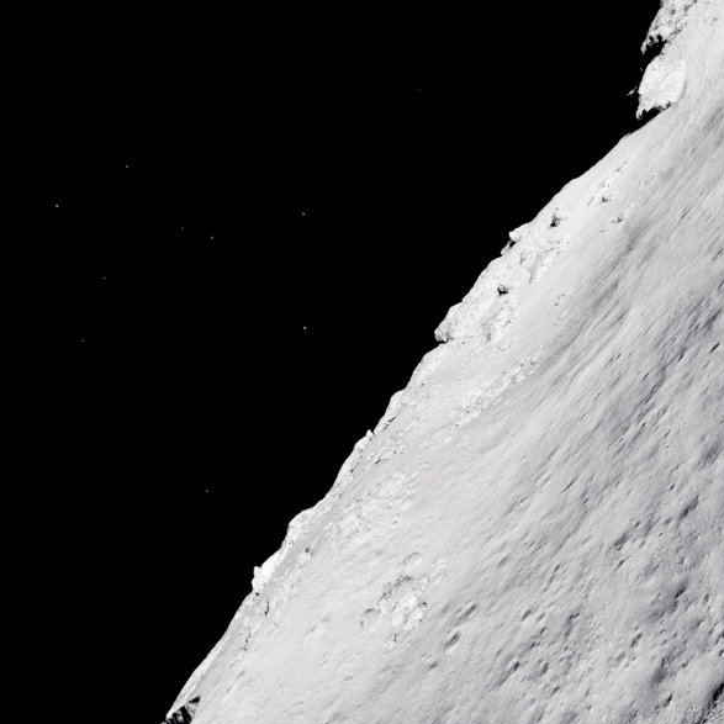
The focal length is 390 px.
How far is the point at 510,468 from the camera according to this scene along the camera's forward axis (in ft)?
70.2

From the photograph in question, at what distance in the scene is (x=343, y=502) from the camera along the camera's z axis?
3863cm

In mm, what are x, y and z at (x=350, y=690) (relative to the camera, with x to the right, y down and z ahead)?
(-426, 13651, 16685)

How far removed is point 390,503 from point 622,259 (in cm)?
3115

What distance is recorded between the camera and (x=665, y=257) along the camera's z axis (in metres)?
25.1

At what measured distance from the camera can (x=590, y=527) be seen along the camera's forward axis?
476 inches

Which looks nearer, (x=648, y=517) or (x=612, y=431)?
(x=648, y=517)

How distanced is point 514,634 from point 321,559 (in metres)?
22.4

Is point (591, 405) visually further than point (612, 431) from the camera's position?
Yes

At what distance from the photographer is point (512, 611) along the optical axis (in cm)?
1242

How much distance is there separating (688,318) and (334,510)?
32423 millimetres

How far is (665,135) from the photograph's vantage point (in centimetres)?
5953

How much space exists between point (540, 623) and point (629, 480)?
495cm

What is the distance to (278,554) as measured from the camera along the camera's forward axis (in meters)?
46.1

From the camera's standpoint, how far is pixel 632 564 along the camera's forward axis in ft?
31.5

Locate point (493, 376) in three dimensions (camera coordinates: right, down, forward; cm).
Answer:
(1318, 144, 3914)

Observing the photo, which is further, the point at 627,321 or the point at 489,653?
the point at 627,321

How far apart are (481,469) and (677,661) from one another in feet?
56.5

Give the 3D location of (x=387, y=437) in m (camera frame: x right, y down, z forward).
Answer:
(3.03, 8.50, 44.90)

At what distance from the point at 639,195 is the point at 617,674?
2406 inches

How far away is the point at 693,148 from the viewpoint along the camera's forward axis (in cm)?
4406

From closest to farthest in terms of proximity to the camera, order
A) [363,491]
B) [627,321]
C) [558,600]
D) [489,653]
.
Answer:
1. [558,600]
2. [489,653]
3. [627,321]
4. [363,491]

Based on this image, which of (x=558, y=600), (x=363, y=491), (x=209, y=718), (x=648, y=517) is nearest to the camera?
(x=648, y=517)
